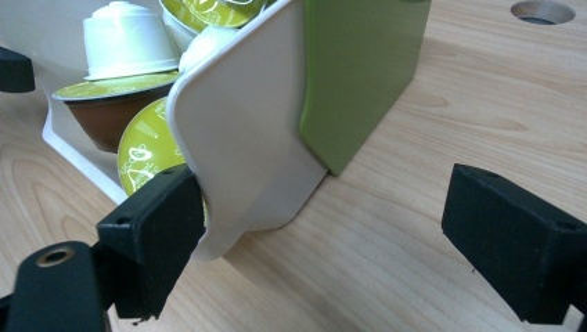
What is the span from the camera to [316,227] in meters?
0.168

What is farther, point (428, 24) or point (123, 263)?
point (428, 24)

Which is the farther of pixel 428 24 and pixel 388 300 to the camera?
pixel 428 24

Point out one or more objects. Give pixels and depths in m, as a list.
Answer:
- drawer (242, 139): 0.091 m
- sleeve (360, 62): 0.143 m

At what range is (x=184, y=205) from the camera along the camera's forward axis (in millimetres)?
78

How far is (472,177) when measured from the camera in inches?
3.14

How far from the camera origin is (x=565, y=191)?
16.4cm

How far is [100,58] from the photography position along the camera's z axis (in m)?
0.153

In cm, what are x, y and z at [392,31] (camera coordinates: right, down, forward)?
(5.3, -7.2, 16.0)

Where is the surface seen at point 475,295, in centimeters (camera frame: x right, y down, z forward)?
(8.4, 6.0, 13.7)

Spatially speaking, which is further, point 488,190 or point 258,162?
point 258,162

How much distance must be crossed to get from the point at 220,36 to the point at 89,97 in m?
0.065

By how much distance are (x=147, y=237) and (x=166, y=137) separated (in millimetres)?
50

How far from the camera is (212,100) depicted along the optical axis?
7.5cm

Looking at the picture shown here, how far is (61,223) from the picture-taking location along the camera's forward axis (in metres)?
0.189

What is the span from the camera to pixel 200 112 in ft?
0.244

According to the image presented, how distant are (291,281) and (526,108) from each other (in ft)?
0.644

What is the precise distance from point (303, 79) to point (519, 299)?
9.2cm
